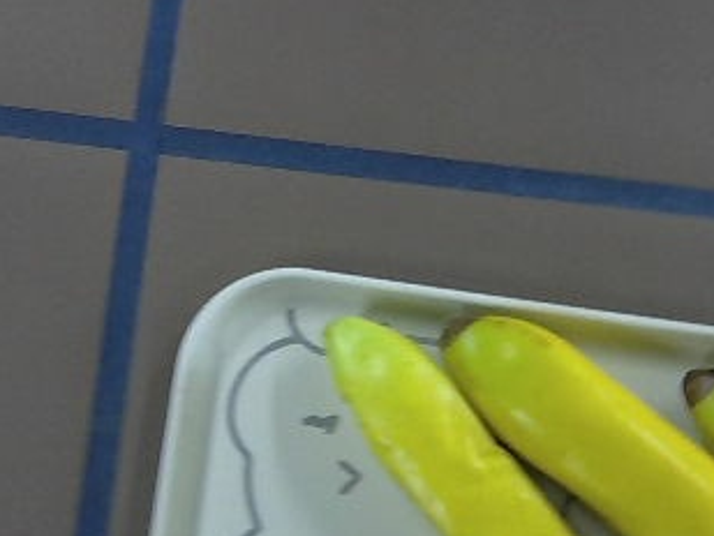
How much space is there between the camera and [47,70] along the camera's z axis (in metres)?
0.36

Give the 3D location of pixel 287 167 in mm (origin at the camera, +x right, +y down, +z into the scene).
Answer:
(-22, -33, 351)

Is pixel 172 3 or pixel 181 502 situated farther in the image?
pixel 172 3

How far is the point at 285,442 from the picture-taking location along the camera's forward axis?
333mm

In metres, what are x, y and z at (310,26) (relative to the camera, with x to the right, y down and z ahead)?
(-0.015, -0.080, 0.358)

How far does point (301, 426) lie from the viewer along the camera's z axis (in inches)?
13.14

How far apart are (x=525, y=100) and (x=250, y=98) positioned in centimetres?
9.0

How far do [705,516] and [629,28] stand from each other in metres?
0.16

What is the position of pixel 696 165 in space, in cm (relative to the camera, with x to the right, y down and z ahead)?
(11.1, -3.4, 34.7)

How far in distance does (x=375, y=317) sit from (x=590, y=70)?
0.358 feet

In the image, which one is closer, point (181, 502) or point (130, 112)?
point (181, 502)

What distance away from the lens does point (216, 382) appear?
33.5 centimetres

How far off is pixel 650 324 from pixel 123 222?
170mm

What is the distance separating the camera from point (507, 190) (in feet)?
1.14

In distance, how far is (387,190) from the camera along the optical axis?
0.35 metres

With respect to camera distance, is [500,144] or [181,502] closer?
[181,502]

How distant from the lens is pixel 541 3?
0.36 meters

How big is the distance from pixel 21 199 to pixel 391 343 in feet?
0.43

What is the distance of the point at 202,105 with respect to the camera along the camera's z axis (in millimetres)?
354

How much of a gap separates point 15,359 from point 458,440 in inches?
5.60

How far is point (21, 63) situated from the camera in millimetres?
357
